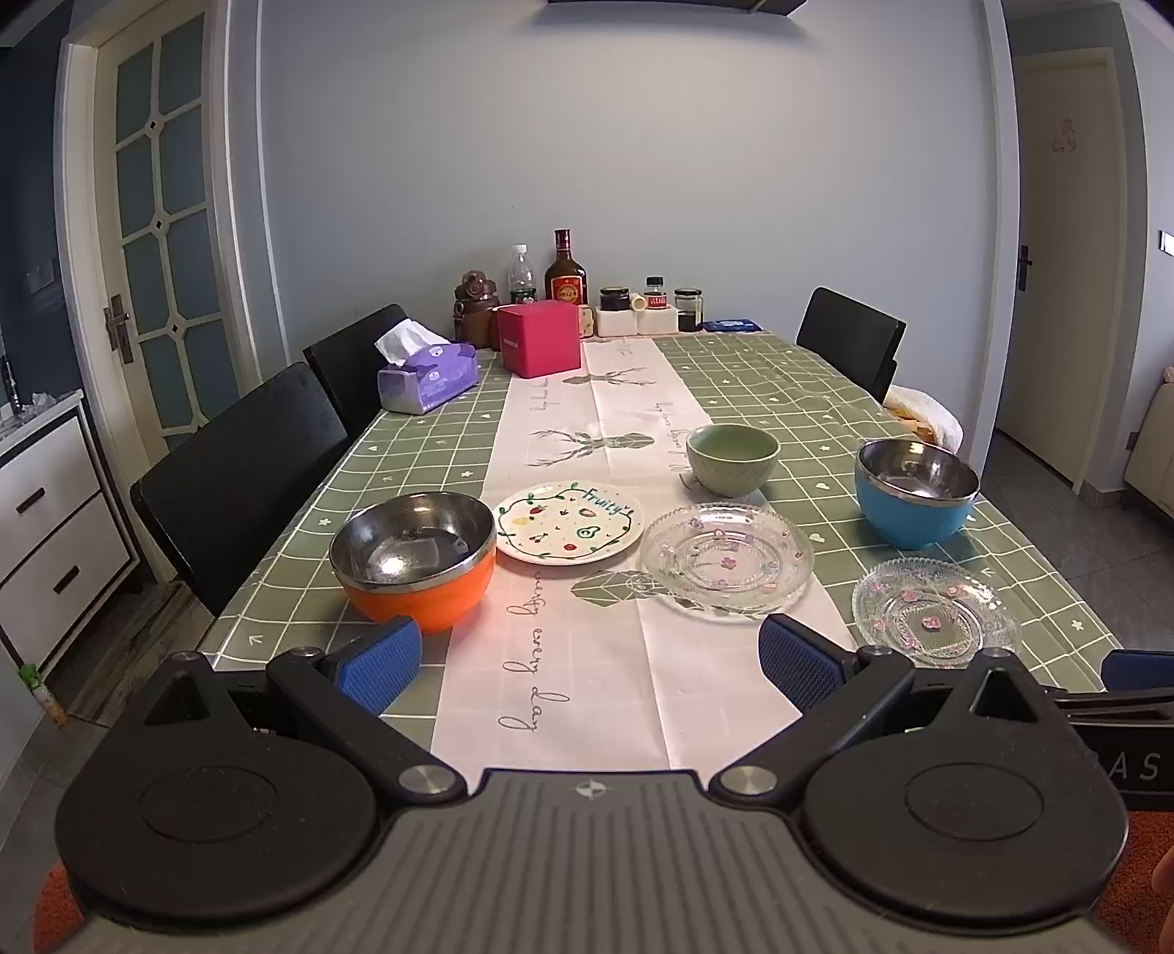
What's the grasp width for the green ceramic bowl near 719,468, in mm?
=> Best guess: 87 millimetres.
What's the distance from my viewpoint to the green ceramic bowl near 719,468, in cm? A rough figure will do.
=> 53 centimetres from the camera.
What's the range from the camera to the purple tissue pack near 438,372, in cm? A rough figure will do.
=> The purple tissue pack near 438,372 sits about 85 centimetres away.
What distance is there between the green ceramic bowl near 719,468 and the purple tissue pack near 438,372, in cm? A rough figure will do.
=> Looks like 52 centimetres.
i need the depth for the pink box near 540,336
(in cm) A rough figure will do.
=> That's 95 centimetres.
